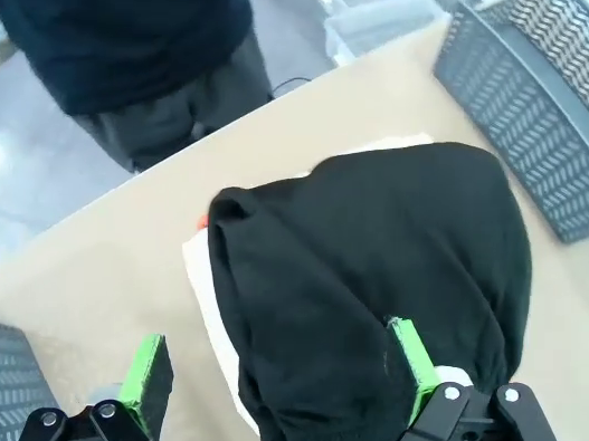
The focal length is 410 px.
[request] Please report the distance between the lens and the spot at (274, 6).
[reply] It's about 1.583 m away.
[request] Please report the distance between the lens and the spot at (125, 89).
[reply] It's about 0.508 m away.
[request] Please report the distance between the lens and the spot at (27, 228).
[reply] It's about 1.245 m away.
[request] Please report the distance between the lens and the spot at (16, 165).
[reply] It's about 1.313 m away.
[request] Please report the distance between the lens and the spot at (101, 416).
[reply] It's about 0.085 m away.
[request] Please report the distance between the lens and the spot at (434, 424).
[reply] It's about 0.084 m away.
